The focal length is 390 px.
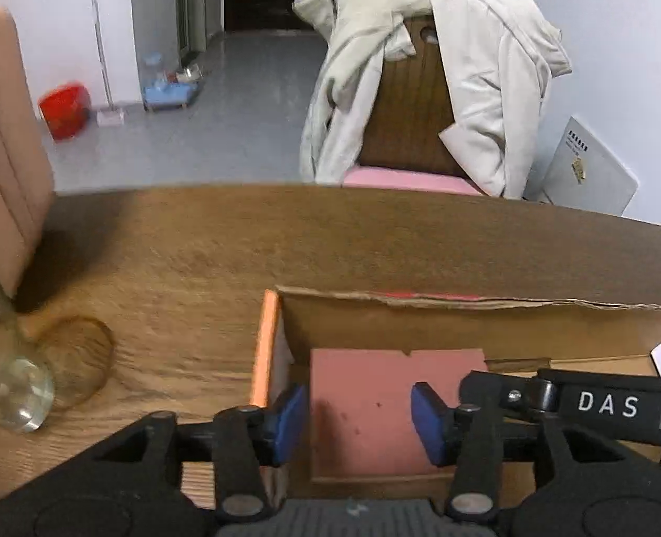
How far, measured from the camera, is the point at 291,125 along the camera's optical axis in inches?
82.42

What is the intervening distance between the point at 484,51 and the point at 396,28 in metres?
0.194

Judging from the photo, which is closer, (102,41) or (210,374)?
(210,374)

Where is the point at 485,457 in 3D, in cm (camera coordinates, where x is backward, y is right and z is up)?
(-7.0, 3.2, -3.9)

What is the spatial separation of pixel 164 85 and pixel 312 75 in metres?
1.091

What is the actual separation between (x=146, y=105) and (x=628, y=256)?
2598 millimetres

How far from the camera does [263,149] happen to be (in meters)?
1.891

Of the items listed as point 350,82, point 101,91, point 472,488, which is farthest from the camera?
point 101,91

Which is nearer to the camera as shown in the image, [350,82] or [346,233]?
[346,233]

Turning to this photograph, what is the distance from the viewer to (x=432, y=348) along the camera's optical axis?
0.220 meters

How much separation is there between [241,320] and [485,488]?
0.221m

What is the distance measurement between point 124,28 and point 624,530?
103.70 inches

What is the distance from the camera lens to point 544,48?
2.156 feet

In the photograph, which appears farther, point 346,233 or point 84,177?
point 84,177

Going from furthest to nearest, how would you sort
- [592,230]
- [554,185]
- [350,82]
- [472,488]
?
[554,185] → [350,82] → [592,230] → [472,488]

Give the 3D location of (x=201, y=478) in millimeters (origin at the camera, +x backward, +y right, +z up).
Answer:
(-185, -73, -114)

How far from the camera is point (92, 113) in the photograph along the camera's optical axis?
2.125 meters

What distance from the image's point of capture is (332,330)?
0.209 metres

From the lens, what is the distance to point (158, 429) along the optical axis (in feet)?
0.278

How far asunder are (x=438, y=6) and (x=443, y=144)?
320 millimetres

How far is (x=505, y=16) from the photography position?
2.132 feet

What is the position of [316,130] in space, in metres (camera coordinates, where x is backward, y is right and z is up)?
(-0.858, -0.034, 0.314)

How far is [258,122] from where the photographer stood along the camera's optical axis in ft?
6.920
